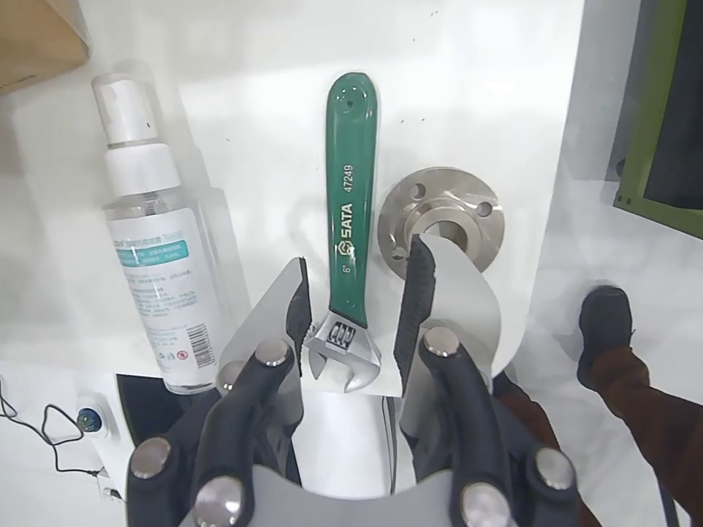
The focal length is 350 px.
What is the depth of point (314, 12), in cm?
13.8
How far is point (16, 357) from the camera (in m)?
0.223
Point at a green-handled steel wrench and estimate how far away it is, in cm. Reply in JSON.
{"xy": [342, 337], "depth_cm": 17.9}
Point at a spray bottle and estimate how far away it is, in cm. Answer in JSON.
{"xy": [157, 227], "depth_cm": 14.2}
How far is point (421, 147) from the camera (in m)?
0.151
